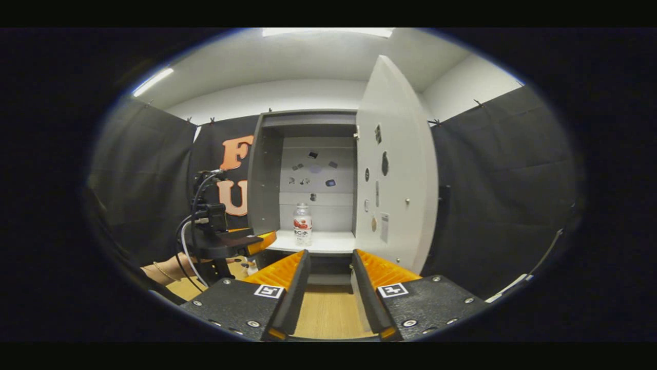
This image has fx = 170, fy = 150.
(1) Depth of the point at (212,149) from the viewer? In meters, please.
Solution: That's 0.88 m.
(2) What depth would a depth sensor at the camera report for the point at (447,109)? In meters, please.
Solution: The point at (447,109) sits about 1.45 m away.
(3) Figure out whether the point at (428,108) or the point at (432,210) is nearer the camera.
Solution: The point at (432,210) is the nearer one.
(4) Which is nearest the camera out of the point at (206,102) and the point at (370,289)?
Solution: the point at (370,289)
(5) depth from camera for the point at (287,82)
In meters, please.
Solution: About 1.63 m.
